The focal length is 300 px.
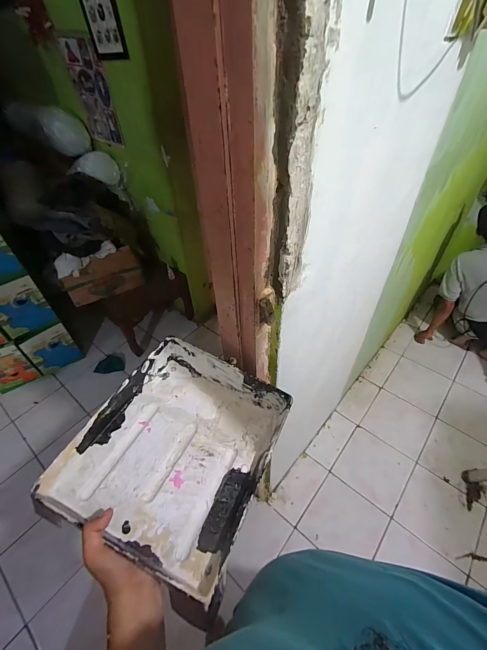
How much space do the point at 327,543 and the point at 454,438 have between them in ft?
2.821

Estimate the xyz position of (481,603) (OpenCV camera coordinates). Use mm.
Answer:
(181, 212, 229)

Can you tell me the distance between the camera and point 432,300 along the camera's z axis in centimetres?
222.2

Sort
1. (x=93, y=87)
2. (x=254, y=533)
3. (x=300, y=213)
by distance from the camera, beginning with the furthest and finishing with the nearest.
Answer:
(x=93, y=87) → (x=254, y=533) → (x=300, y=213)

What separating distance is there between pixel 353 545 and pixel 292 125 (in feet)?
5.108

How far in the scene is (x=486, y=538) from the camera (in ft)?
4.115

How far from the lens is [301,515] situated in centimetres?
137.3

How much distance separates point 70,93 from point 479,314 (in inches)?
105.35

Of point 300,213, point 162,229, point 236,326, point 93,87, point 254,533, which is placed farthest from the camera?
point 162,229

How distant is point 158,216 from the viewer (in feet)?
6.242

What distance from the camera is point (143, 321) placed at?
2.097 metres

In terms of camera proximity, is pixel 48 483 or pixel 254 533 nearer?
pixel 48 483

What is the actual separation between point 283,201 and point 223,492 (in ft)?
1.489

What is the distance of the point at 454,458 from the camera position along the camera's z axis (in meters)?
1.495

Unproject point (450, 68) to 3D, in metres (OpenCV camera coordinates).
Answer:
(0.418, -0.516, 0.607)

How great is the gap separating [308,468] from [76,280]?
5.156ft

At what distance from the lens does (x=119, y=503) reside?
458 mm

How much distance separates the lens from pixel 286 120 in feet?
1.097

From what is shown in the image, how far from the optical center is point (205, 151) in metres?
0.374

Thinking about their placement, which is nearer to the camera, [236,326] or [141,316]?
[236,326]

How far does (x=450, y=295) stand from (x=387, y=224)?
3.942 ft

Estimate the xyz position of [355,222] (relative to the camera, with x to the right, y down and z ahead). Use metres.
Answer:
(0.228, -0.211, 0.616)

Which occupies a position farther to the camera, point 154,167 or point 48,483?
point 154,167
